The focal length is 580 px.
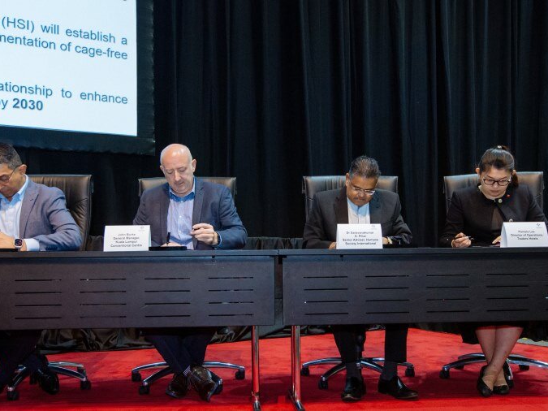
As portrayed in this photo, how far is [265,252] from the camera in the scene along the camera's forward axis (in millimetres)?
2261

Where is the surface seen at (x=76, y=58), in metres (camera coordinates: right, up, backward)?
(-1.33, 0.99, -3.85)

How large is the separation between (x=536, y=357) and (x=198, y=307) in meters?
2.38

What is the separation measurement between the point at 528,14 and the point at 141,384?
439 centimetres

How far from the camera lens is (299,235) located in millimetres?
4476

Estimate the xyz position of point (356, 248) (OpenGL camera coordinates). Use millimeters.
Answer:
(331, -171, -2346)

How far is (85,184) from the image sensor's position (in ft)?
10.5

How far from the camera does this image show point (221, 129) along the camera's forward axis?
4.42 m

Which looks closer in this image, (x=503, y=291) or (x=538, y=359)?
(x=503, y=291)

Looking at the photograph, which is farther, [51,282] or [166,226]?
[166,226]

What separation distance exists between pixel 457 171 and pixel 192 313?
10.8 feet

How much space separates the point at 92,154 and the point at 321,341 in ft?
6.92

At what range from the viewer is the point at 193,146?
4.31m

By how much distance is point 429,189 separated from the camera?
480 centimetres

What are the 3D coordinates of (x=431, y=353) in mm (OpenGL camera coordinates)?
(981, -925, -3675)

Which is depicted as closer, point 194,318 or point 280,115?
point 194,318

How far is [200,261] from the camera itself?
7.38ft

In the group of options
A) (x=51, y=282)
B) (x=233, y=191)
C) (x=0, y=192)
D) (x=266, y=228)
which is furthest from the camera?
(x=266, y=228)

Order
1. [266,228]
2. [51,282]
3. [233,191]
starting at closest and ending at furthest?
[51,282] < [233,191] < [266,228]

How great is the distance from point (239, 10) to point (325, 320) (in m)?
2.95

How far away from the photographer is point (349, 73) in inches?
185

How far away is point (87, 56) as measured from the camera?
12.8 ft

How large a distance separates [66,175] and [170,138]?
3.64 feet
